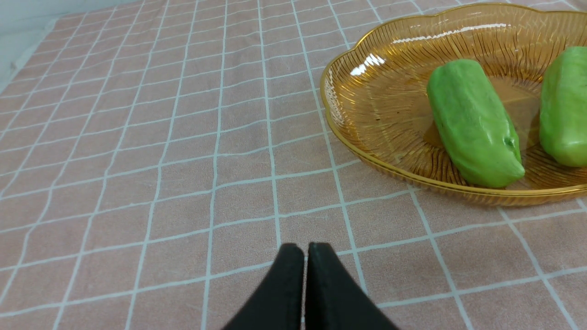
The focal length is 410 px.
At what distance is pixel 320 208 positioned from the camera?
0.948 ft

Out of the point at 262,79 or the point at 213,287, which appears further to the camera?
the point at 262,79

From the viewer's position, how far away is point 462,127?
262 millimetres

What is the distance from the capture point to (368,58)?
0.37 m

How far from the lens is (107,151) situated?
38.5cm

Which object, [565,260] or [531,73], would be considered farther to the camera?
[531,73]

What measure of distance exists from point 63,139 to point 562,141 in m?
0.42

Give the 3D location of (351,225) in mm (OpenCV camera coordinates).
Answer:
(37, 36, 274)

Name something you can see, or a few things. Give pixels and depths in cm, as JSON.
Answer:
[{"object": "amber plate", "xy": [367, 105], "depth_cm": 36.0}]

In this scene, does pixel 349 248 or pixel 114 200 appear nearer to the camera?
pixel 349 248

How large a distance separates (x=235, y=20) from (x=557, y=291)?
48.2 cm

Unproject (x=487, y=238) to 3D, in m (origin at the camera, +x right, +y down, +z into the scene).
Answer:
(0.115, 0.041, 0.249)

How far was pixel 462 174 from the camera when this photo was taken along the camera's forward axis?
274 millimetres

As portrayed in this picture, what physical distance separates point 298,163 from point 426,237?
116 millimetres

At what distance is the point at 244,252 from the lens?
27.2 cm

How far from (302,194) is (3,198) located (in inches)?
10.36

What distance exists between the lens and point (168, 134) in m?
0.39

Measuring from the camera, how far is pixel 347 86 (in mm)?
359
